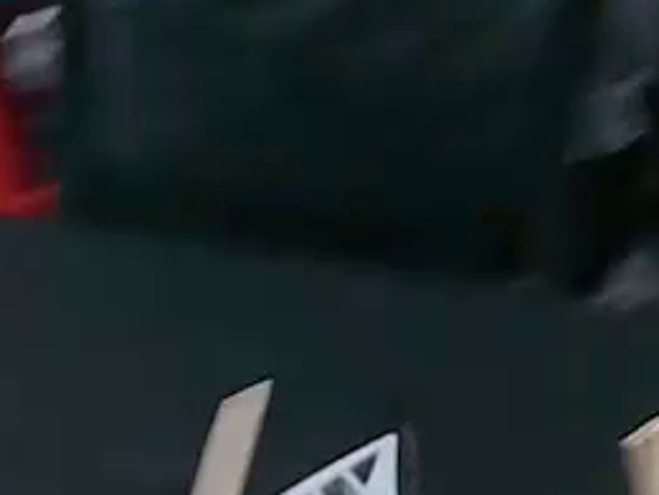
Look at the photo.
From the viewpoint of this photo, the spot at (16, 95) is 141.3 centimetres away.
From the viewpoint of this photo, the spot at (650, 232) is 168.6 centimetres away.
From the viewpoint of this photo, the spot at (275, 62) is 85.0 centimetres away.
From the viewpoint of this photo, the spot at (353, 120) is 87.5 centimetres away.
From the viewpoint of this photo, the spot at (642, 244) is 166.8 centimetres away.
